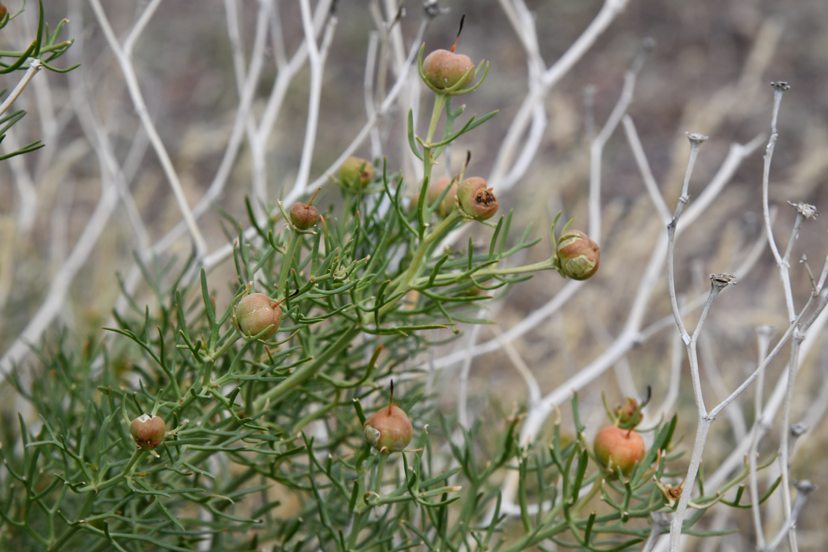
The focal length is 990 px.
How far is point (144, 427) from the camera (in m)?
0.156
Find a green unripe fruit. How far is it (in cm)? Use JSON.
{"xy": [448, 70], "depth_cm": 17.1}
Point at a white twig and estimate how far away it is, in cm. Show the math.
Location: (765, 200)
Opposite edges: (772, 83), (790, 320)
Apparent span = √((790 − 772)² + (320 − 83)²) = 238 px
Physical span ≈ 4.4 cm
Distance = focal length × physical span ÷ apparent span = 990 × 4.4 ÷ 238 = 18.3 cm
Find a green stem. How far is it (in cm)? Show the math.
Location: (495, 271)
Opposite edges: (412, 281), (556, 264)
Apparent span = √((556 − 412)² + (281 − 264)²) = 145 px
Physical span ≈ 2.5 cm
Distance = focal length × physical span ÷ apparent span = 990 × 2.5 ÷ 145 = 17.1 cm
